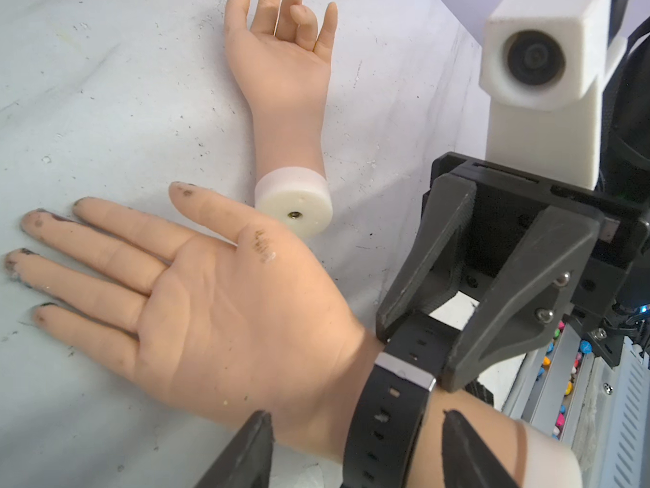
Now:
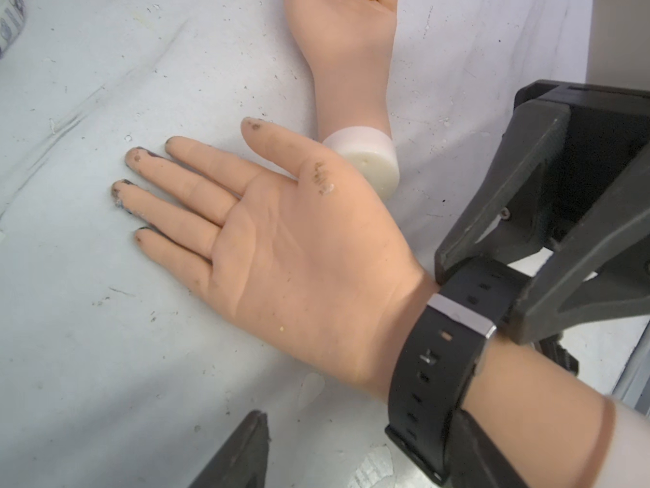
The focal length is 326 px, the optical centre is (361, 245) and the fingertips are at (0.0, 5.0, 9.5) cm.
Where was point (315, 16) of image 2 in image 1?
[255, 59]
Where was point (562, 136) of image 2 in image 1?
[471, 207]
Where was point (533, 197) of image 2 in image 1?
[451, 255]
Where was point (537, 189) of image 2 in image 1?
[454, 248]
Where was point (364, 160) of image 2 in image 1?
[301, 197]
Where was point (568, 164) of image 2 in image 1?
[475, 228]
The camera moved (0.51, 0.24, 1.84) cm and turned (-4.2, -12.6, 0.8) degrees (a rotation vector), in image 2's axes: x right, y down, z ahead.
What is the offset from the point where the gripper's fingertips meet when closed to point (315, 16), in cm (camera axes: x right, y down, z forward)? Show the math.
In image 1: (255, 59)
Lens distortion: small
With the camera's turn undone = (255, 59) rotated by (4.2, 12.6, -0.8) degrees = (325, 37)
Disparity in y = 37 - 16 = 21 px
Pixels from centre = 37 - 245 = -208 px
Depth = (focal length * move down - pixels from centre * move ahead) / disparity = (326 * 0.24 - (-208) * 1.84) / 21 = (78.24 - (-382.72)) / 21 = 460.96 / 21 = 22.0 cm
Right of the camera ~ -3.1 cm
Down from the camera ~ -14.5 cm
From the fingertips = (right, down, depth) - fingertips = (-3.1, -14.5, 22.0) - (0.0, 5.0, 9.5) = (-3.1, -19.5, 12.5) cm
If I closed now, would that point be between the fingertips? no
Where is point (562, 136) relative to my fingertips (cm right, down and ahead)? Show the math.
In image 1: (471, 207)
Lens distortion: small, but non-square pixels can throw off triangulation
Depth ~ 13.1 cm
Right of the camera ~ 8.1 cm
Down from the camera ~ -4.1 cm
From the fingertips = (right, down, depth) - fingertips = (8.1, -4.1, 13.1) - (0.0, 5.0, 9.5) = (8.1, -9.1, 3.6) cm
If I closed now, would that point be between the fingertips? no
